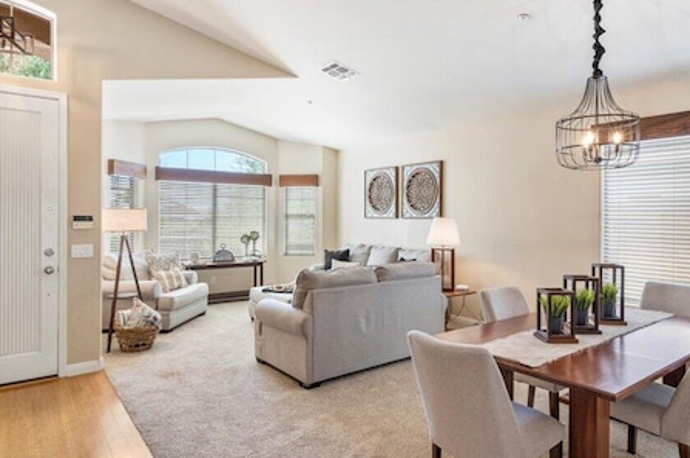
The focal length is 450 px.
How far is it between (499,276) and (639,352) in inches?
127

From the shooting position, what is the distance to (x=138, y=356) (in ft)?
15.7

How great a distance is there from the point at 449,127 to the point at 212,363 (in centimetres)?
402

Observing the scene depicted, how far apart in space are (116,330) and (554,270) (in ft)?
15.2

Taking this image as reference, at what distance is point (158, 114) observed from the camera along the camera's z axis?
22.0 feet

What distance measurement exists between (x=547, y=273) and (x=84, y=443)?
14.1 ft

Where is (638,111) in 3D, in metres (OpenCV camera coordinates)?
(2.80, -1.12, 4.06)

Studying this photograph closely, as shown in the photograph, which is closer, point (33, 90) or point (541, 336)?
point (541, 336)

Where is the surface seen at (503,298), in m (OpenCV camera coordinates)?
(1.12, 0.48, 3.12)

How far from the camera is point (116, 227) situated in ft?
16.8

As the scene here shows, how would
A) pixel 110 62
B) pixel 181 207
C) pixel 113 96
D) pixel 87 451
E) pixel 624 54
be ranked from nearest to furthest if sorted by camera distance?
pixel 87 451
pixel 624 54
pixel 110 62
pixel 113 96
pixel 181 207

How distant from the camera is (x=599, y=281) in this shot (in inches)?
100

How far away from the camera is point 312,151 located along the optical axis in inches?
324

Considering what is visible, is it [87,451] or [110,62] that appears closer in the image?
[87,451]

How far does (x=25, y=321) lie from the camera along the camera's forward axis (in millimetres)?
3970

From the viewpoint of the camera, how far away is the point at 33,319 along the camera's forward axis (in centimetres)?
400

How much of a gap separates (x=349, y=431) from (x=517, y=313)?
140cm

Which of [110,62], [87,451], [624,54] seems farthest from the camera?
[110,62]

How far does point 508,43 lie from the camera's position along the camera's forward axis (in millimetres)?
3670

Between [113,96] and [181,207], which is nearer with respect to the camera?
[113,96]

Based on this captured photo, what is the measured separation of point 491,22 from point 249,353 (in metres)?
3.83

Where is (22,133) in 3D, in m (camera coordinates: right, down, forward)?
(-2.59, -0.79, 3.88)

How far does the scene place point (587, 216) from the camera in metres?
4.46
